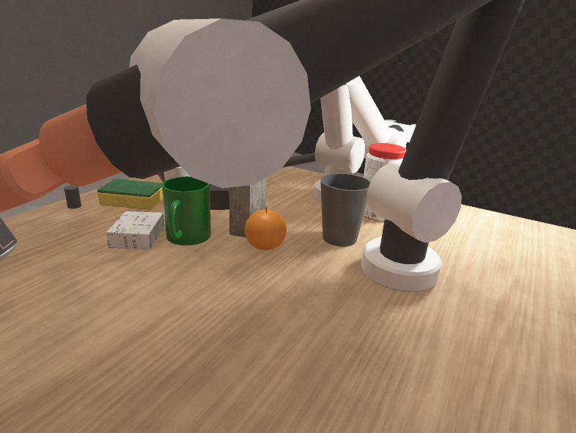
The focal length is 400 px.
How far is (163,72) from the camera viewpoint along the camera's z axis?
199 millimetres

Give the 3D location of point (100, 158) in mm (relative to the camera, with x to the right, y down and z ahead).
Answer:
(-126, -39, 268)

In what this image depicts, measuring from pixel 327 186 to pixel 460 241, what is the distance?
297 millimetres

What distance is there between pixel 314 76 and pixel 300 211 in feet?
1.924

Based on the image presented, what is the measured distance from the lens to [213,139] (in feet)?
0.737

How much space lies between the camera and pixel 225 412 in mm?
394

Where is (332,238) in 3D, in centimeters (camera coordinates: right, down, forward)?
(8.0, 3.9, 71.9)

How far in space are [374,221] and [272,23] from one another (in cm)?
61.5

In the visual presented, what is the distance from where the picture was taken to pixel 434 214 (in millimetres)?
561

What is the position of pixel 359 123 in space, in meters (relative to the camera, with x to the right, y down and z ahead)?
(0.154, -0.199, 0.855)

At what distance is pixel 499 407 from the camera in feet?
1.371

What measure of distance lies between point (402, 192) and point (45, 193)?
439 mm

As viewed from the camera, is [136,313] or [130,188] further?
[130,188]

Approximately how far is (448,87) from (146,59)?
42.6 centimetres

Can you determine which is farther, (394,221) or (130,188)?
(130,188)

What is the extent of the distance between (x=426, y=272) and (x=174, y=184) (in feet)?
1.481

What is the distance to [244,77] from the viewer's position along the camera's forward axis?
219 millimetres

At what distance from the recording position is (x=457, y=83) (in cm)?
52.4

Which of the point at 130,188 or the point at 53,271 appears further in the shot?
the point at 130,188

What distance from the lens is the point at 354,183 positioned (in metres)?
0.744

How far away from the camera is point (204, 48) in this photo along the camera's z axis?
203mm

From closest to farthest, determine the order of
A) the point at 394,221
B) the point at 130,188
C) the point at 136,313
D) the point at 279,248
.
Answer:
1. the point at 136,313
2. the point at 394,221
3. the point at 279,248
4. the point at 130,188

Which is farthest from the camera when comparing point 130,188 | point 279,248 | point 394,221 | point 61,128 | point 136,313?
point 130,188
